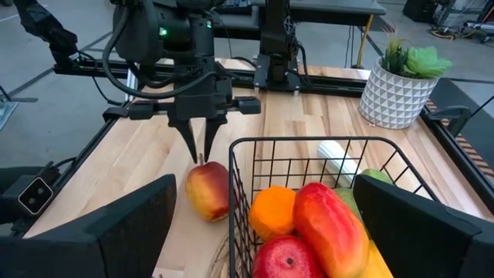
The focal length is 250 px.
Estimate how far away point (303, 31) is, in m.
3.592
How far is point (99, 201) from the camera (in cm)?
40.0
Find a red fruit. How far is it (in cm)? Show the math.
Position in the image: (285, 259)
Edge pixels: (255, 256), (313, 256)
Span in pixels = 313 - 255 = 58 px
Real span ≈ 6.0 cm
Depth = focal length · real span / span in pixels = 250 · 6.0 / 58 = 25.9 cm
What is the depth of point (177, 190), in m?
0.424
